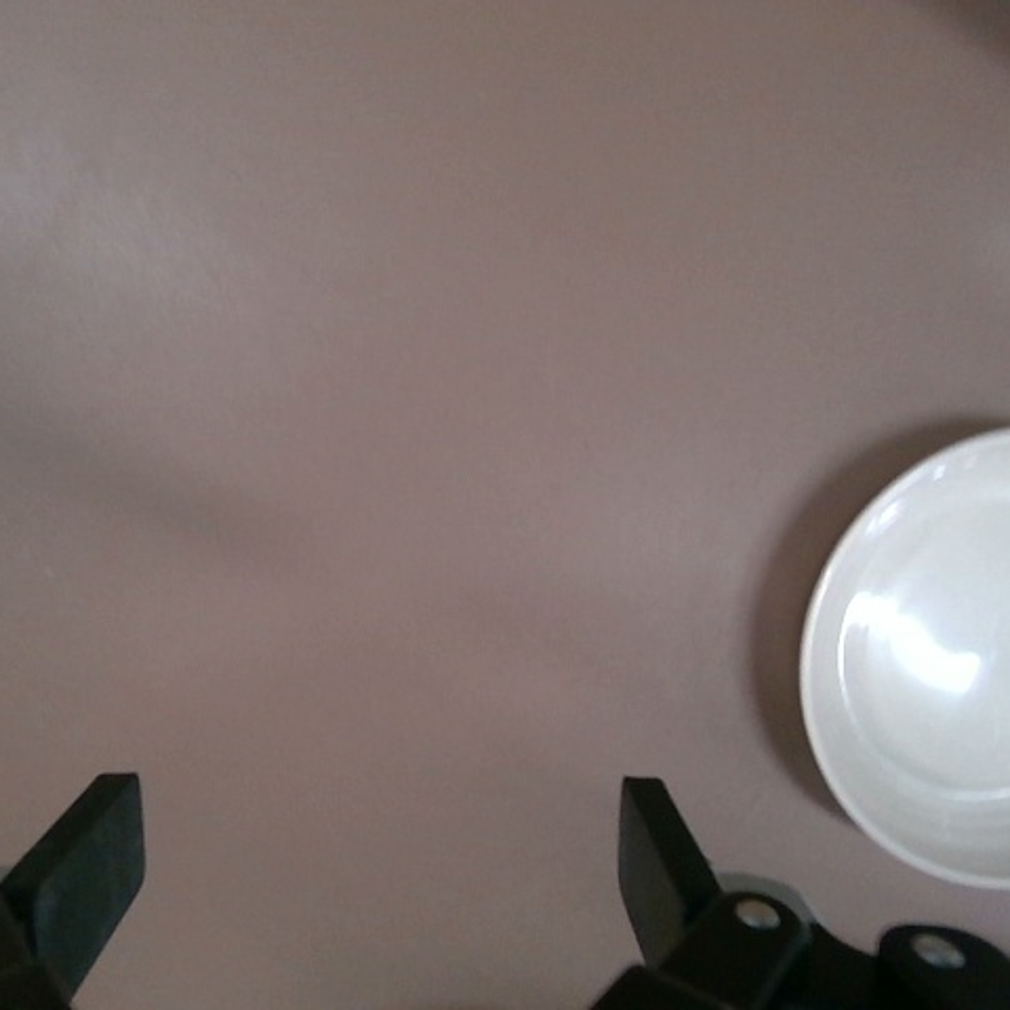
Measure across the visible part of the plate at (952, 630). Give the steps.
Physical span ≈ 18.7 cm
Edges: (950, 449), (950, 878)
Span in pixels = 878 - 449 = 429 px
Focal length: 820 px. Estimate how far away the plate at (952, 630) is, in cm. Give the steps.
Depth = focal length × physical span / span in pixels = 820 × 18.7 / 429 = 35.7 cm
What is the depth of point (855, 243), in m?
0.353
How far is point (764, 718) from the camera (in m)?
0.370
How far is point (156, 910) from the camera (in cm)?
36.5
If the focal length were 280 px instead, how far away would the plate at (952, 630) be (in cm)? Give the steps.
Depth = focal length × physical span / span in pixels = 280 × 18.7 / 429 = 12.2 cm
